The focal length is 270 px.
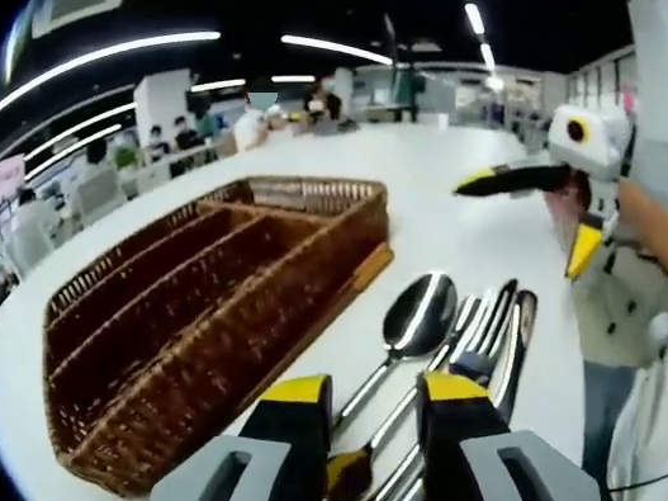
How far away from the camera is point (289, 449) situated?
0.193 ft

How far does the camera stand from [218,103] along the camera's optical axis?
10.920ft

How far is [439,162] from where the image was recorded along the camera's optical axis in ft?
1.833

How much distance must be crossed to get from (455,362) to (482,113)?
5343 millimetres

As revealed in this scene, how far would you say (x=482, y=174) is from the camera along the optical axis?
0.735ft

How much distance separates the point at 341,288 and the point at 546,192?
8.57 inches

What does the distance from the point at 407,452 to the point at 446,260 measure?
172 millimetres

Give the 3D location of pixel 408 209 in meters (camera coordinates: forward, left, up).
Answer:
(0.335, -0.095, 0.053)

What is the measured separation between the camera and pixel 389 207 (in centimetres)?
34.9

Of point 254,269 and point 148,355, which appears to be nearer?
point 148,355

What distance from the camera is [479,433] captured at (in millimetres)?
56

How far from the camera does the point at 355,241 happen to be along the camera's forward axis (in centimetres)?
21.3

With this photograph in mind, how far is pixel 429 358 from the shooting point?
0.469 feet

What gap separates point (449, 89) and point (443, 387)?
217.58 inches

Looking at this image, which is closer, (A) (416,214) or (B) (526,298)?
(B) (526,298)

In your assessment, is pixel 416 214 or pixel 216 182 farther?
pixel 216 182

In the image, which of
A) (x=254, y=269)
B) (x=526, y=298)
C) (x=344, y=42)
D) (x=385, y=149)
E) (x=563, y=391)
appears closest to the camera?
(x=563, y=391)

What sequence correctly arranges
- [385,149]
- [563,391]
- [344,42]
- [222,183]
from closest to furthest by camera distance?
[563,391] < [222,183] < [385,149] < [344,42]

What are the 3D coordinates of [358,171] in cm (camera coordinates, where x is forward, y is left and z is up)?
(53.3, -4.7, 16.0)

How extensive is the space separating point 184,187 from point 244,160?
274mm

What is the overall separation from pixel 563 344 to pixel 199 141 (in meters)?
3.643

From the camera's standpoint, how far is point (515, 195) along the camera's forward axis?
0.227 meters

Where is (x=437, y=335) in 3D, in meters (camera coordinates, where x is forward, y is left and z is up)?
(0.148, -0.062, -0.051)
